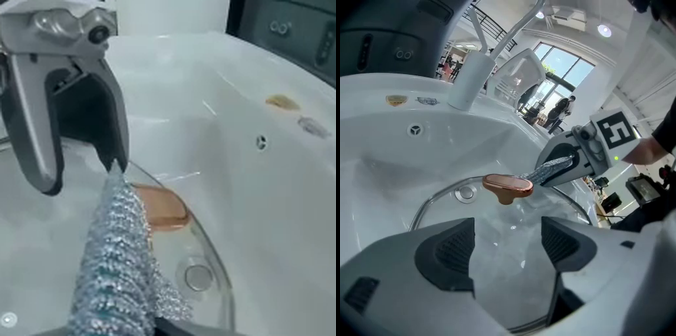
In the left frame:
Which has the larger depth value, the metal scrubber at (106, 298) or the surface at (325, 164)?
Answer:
the surface at (325, 164)
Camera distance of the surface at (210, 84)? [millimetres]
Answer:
~356 mm
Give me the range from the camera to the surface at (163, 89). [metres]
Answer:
~0.394 m
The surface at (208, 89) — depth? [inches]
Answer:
~14.2 in
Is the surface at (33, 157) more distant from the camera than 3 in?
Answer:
yes
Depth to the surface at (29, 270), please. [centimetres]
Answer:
~20.9 cm
